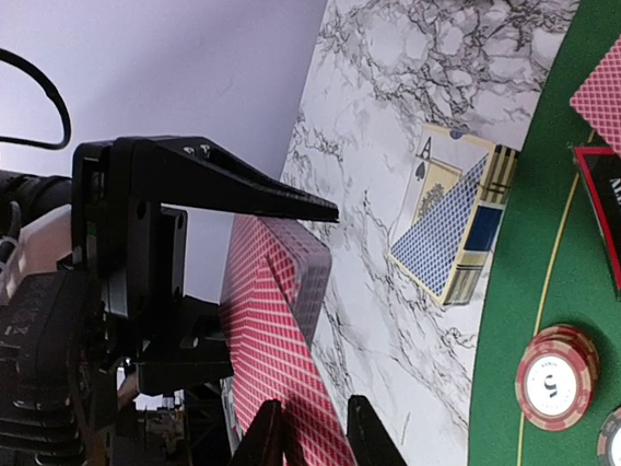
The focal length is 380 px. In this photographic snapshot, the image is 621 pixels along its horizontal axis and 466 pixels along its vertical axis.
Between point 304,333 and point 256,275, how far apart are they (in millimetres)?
31

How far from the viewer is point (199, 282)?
69.7 cm

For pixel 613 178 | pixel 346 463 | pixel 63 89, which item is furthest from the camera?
pixel 63 89

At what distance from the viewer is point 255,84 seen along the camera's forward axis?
1.693ft

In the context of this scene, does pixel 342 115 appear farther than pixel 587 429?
Yes

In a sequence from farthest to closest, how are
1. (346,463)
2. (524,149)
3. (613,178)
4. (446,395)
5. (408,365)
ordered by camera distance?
(408,365)
(446,395)
(524,149)
(613,178)
(346,463)

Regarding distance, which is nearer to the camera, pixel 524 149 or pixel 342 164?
pixel 524 149

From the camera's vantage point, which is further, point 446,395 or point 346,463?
point 446,395

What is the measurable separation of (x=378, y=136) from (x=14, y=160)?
547mm

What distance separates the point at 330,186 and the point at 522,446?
0.30m

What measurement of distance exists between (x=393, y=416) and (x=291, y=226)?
0.20 metres

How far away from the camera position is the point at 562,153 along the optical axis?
0.14 meters

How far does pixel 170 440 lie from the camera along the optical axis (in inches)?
111.45

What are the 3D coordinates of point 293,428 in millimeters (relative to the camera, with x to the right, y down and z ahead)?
(-4, 47, 82)

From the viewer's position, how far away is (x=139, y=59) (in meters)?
0.45

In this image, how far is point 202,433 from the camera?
2.96 meters

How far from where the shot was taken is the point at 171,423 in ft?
9.38

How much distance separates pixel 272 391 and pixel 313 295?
30 mm

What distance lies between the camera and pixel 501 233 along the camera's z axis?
17.9 centimetres

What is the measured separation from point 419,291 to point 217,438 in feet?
11.15

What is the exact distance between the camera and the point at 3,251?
83mm

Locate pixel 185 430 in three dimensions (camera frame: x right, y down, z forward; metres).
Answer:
(-1.082, 1.713, 2.845)

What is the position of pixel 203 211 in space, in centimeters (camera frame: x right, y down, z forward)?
(-17.9, -3.5, 61.7)
